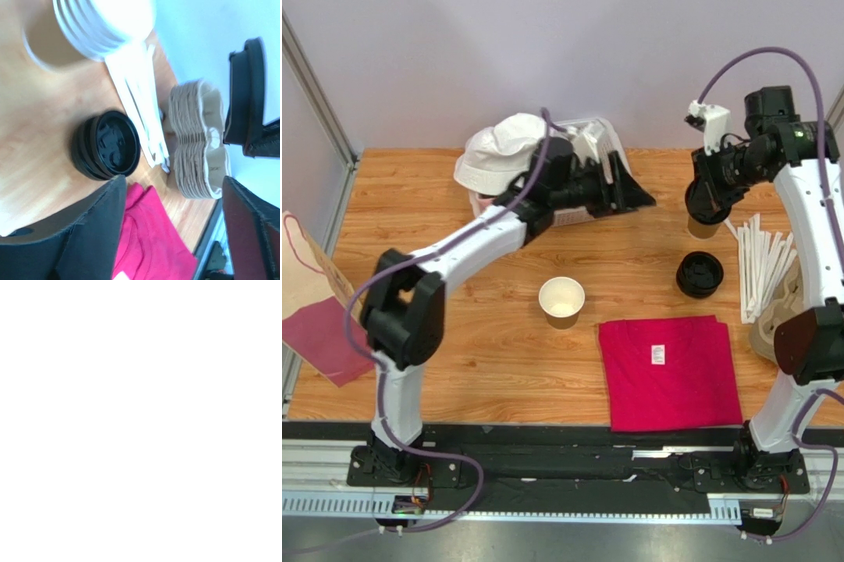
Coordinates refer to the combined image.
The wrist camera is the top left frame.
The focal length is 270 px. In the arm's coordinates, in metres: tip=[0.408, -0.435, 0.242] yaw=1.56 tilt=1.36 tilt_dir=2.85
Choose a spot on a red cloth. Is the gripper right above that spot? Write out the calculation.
Red cloth: pixel (149, 246)
Spot straight below the gripper: (6, 210)
Offset right in the image: about 0.210 m
Offset up in the image: about -0.034 m
Image right, in the arm's axes = (cos(yaw), sin(yaw)) = (cos(1.56), sin(1.56)) = (0.011, 1.000)
Image up, in the arm's axes = (-sin(yaw), cos(yaw)) = (-1.000, 0.011)
Move = offset right * image right + offset up * image up = 0.210 * (0.011, 1.000) + (-0.034) * (-1.000, 0.011) = (0.036, 0.210) m
New position = tip + move = (0.408, -0.435) + (0.036, 0.210) = (0.444, -0.225) m
Distance to move = sqrt(0.036^2 + 0.210^2) = 0.213 m
Lined up (within 0.02 m)? 0.213 >= 0.02, so no
